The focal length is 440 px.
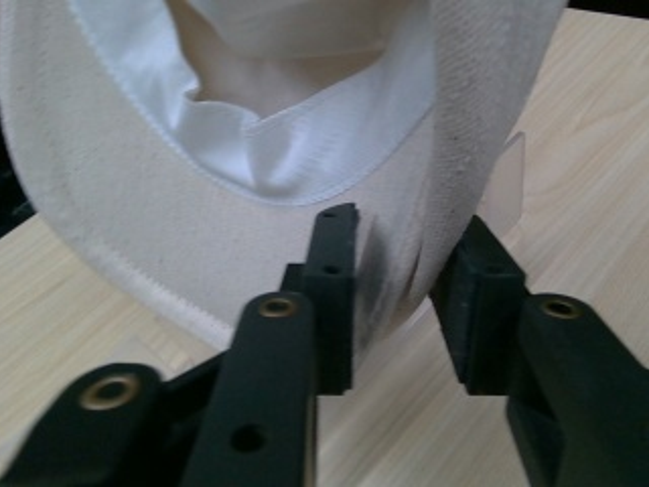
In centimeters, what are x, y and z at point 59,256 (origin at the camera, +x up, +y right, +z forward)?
(-1.1, -21.2, 37.4)

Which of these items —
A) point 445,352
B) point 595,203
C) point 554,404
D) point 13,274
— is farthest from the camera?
point 13,274

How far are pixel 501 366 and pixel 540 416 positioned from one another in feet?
0.042

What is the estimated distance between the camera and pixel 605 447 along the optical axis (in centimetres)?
4.6

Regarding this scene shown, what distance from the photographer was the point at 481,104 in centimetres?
7.1

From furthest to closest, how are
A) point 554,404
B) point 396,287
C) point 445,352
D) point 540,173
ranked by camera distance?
point 540,173 > point 445,352 > point 396,287 > point 554,404

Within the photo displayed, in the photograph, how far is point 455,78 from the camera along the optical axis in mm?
68

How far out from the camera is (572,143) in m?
0.280

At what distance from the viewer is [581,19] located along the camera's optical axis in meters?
0.360

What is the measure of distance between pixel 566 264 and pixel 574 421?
0.204 m

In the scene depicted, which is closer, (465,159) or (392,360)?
(465,159)

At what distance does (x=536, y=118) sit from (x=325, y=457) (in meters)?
0.263

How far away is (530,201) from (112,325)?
28.4 centimetres

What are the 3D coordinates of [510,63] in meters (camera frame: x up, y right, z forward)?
(0.029, 0.030, 0.069)

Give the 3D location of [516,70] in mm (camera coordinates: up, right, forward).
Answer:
(29, 32, 71)

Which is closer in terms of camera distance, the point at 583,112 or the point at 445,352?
the point at 445,352

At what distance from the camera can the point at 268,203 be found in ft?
0.472

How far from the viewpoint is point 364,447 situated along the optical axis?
0.682 feet

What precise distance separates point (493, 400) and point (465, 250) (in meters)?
0.145

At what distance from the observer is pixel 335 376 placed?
0.083 meters

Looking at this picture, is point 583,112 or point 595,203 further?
point 583,112

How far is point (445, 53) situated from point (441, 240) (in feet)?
0.117

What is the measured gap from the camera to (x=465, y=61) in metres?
0.067
